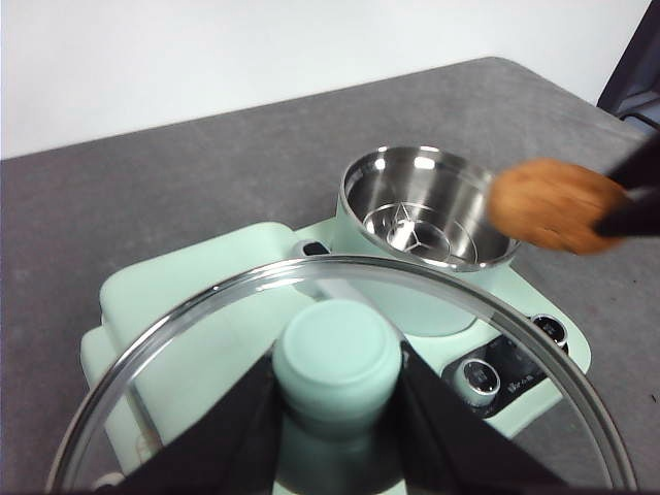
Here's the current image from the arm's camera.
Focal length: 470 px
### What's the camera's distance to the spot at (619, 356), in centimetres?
48.4 centimetres

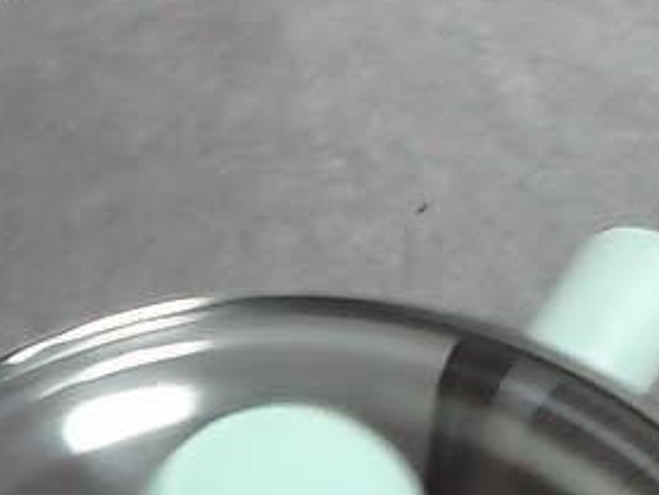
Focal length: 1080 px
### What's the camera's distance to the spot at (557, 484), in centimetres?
18.4 centimetres

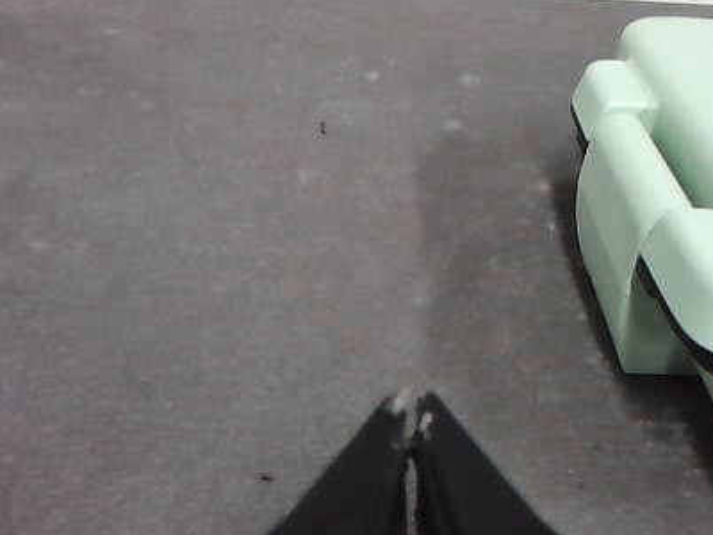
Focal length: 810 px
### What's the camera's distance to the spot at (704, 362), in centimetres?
22.4 centimetres

